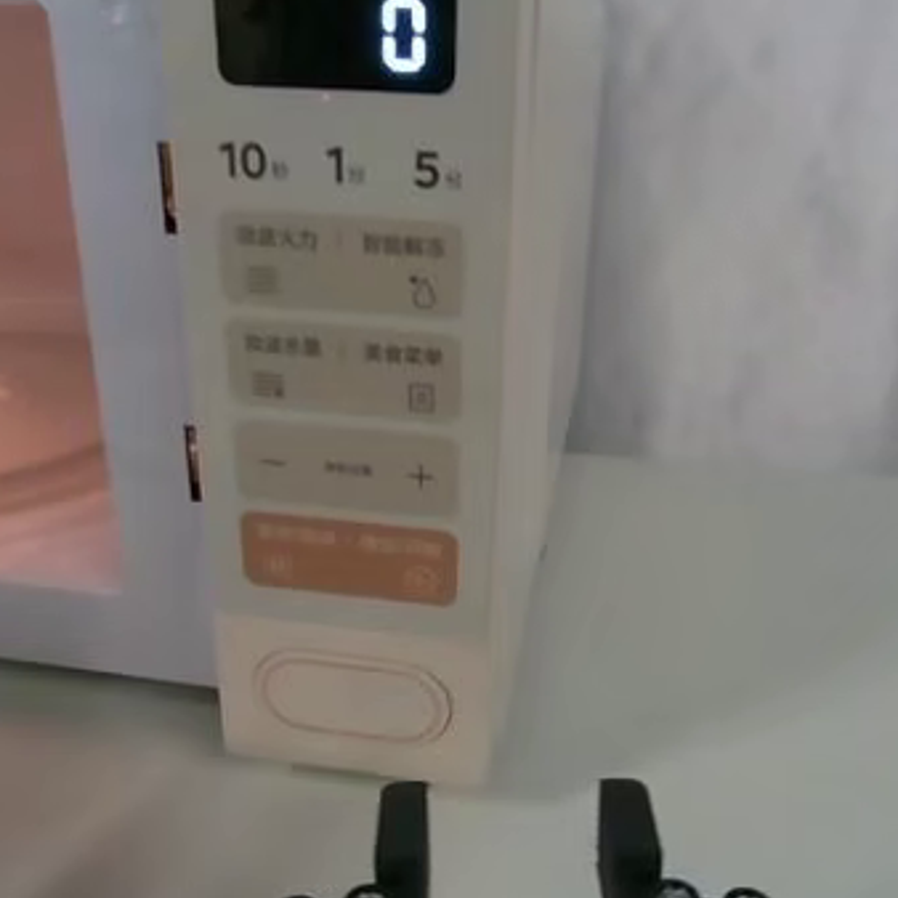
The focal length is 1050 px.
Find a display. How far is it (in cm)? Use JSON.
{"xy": [333, 30], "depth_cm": 22.0}
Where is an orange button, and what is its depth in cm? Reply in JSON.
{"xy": [349, 559], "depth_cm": 27.7}
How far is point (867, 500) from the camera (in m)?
0.508
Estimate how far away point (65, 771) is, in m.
0.323
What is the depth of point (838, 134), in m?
0.540
